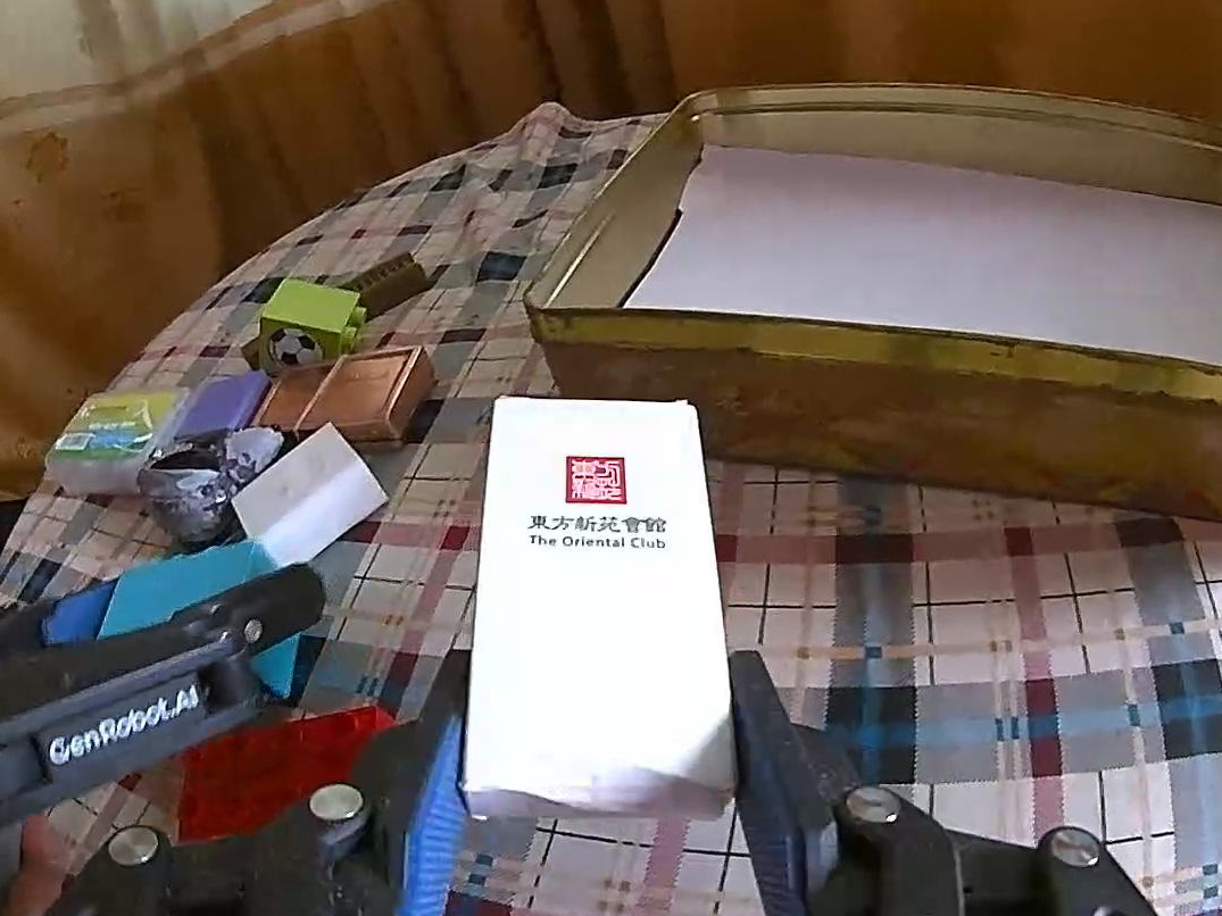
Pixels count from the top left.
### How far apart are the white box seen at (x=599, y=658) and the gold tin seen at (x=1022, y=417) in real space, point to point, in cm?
Roughly 12.3cm.

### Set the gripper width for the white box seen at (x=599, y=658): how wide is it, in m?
Roughly 0.039m.

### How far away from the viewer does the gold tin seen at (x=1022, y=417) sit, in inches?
Roughly 5.9in.

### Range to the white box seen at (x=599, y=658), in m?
Roughly 0.104m.

